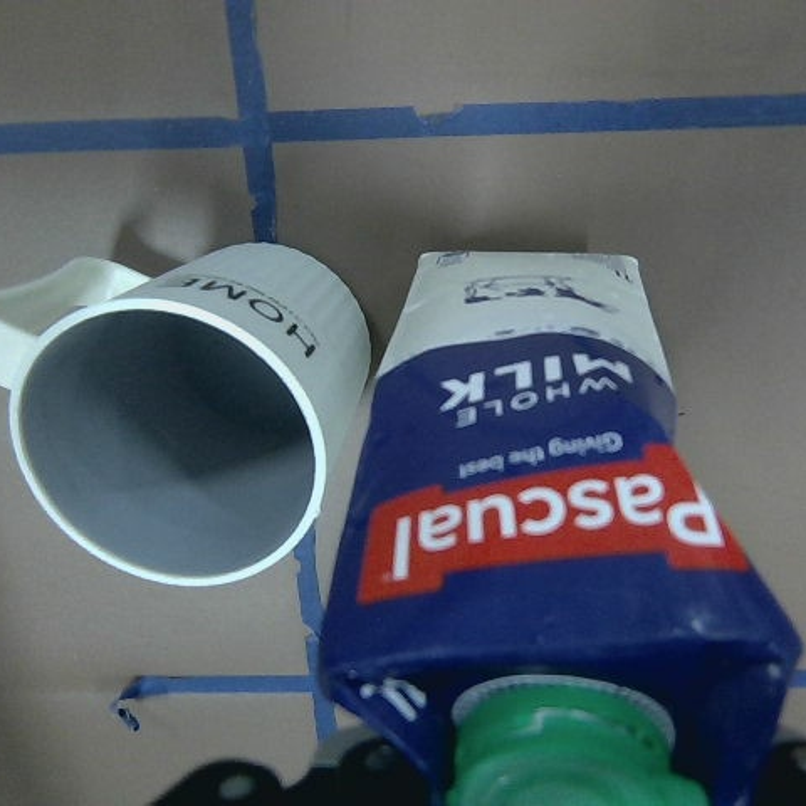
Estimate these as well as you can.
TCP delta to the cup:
left: 4.6 inches, up: 1.7 inches and forward: 5.2 inches
